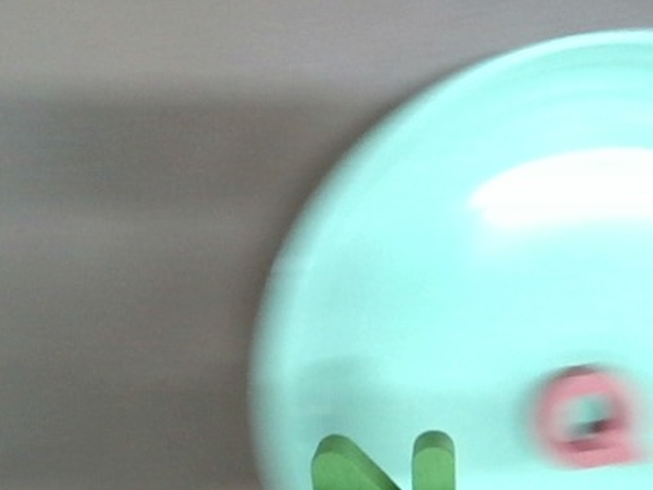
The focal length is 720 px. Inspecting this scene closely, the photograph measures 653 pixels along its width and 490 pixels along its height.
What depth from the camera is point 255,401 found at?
0.223 metres

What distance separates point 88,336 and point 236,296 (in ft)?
0.149

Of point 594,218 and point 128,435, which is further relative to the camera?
point 128,435

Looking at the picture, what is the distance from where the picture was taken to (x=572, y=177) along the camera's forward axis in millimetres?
204

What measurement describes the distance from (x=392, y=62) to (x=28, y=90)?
10.1cm

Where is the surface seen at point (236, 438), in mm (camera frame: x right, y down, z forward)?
(-27, 60, 225)

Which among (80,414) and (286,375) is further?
(80,414)

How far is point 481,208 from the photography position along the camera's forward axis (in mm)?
206

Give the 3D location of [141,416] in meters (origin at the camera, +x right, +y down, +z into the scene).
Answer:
(-0.055, 0.052, 0.226)

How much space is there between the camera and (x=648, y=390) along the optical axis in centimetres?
21.2

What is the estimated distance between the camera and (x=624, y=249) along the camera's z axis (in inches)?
8.13

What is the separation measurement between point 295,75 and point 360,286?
6.3 centimetres

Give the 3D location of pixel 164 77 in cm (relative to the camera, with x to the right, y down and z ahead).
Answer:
(-4.4, -4.7, 21.2)

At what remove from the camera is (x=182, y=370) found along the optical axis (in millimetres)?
223

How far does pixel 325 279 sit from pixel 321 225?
1.7 centimetres

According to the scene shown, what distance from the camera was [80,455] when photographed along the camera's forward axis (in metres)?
0.229

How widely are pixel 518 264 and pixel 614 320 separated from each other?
0.036 m

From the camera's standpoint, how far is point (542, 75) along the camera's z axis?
189mm

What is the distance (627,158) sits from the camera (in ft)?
0.661

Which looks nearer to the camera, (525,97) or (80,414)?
(525,97)

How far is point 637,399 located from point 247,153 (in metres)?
0.140
